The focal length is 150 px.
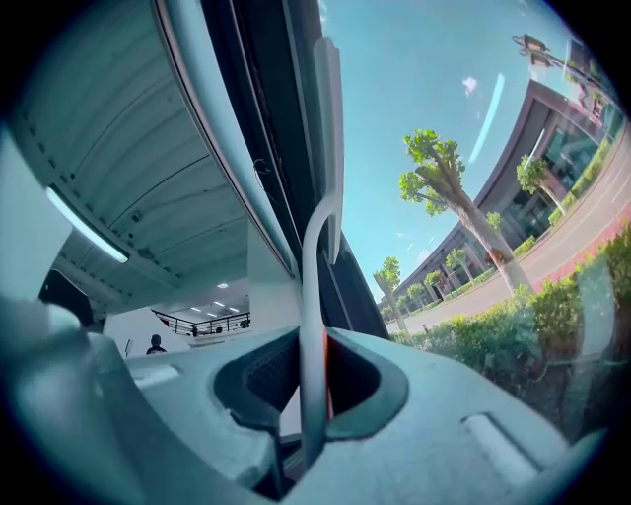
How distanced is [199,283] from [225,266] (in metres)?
0.53

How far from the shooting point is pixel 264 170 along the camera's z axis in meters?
0.23

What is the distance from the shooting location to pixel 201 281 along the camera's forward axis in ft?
6.22

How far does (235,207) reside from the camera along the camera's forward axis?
52.51 inches

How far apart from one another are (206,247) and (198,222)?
41.6 cm

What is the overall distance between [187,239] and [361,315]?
1951mm

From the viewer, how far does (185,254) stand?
1.57 metres

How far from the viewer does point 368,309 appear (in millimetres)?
488

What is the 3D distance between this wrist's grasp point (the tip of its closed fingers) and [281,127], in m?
0.27

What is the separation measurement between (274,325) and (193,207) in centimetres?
142.6

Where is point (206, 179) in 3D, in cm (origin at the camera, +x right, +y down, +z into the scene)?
(-95.0, -64.1, 100.5)

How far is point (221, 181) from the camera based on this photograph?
3.537 feet

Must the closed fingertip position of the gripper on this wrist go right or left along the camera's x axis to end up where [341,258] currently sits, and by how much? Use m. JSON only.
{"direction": "right", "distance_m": 0.094}

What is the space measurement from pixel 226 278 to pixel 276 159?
2.17 metres

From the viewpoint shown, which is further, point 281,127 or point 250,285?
point 250,285

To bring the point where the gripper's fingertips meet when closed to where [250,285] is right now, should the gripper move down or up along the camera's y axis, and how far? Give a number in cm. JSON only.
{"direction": "down", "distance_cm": 7.9}

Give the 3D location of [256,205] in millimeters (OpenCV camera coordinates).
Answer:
(-132, -104, 295)

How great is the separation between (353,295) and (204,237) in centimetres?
178.2

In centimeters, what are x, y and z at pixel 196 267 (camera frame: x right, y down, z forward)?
(-179.5, 19.4, 182.8)

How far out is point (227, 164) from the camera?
19.4 centimetres

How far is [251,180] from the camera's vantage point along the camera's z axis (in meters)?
0.26

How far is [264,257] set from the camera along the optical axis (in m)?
0.66

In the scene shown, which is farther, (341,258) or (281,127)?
(341,258)
